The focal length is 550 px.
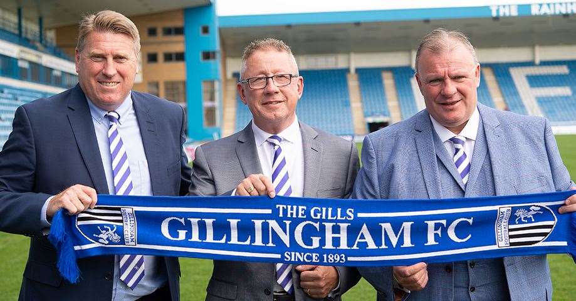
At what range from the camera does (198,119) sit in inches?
1239

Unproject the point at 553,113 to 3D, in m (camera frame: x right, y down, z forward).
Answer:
(16.56, -2.29, 34.28)

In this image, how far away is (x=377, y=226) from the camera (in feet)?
8.30

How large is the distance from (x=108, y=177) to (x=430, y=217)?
1.53 m

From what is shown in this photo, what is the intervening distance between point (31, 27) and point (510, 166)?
30.8 m

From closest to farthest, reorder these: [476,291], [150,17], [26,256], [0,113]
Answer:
[476,291] → [26,256] → [0,113] → [150,17]

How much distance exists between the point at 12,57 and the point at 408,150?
2309 centimetres

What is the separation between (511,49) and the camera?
38000 millimetres

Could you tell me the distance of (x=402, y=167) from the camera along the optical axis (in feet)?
8.41

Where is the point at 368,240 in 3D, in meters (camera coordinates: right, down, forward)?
(0.37, 0.42, 2.54)

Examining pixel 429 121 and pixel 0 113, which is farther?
pixel 0 113

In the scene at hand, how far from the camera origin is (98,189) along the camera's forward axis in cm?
259

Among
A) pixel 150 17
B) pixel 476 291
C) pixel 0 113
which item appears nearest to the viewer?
pixel 476 291

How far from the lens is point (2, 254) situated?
7.15 m

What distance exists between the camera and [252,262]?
8.59 ft

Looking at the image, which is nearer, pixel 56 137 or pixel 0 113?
pixel 56 137

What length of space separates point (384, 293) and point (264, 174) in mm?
793

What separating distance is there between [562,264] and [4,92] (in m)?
19.7

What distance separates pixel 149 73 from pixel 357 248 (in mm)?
30859

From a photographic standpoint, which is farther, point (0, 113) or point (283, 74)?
point (0, 113)

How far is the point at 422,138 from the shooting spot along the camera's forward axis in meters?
2.61

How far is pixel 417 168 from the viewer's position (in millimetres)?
2551

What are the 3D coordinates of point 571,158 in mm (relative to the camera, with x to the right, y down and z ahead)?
(8274, 229, 16031)
